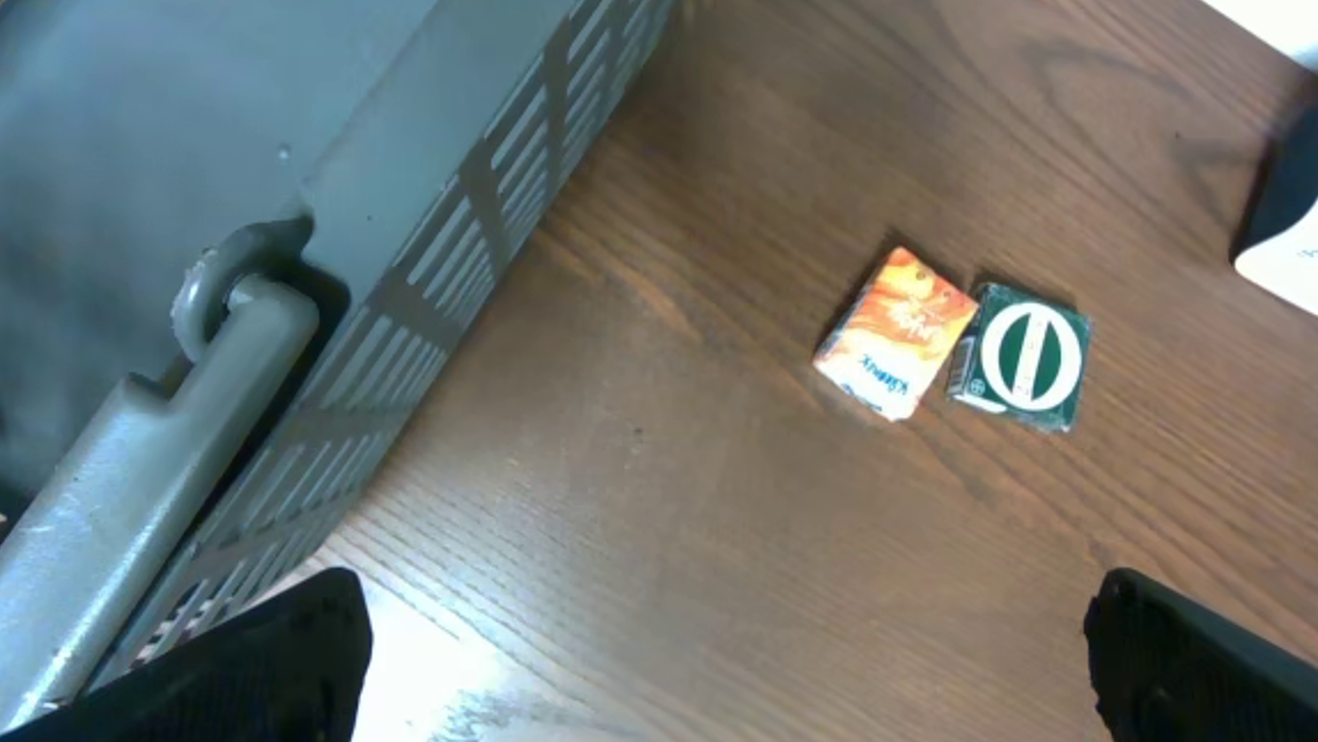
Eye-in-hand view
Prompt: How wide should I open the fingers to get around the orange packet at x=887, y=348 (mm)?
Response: ~53 mm

